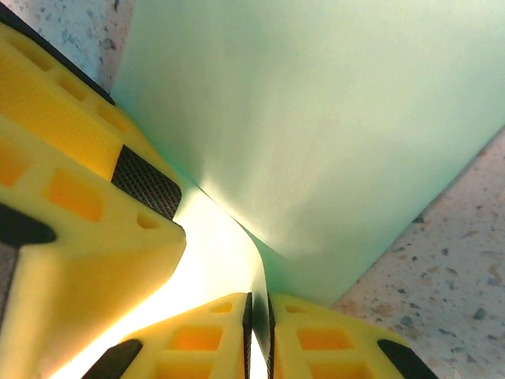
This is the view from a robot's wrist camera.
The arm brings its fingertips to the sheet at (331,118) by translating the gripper 1.7cm to the right, 5.5cm up and 0.7cm forward.
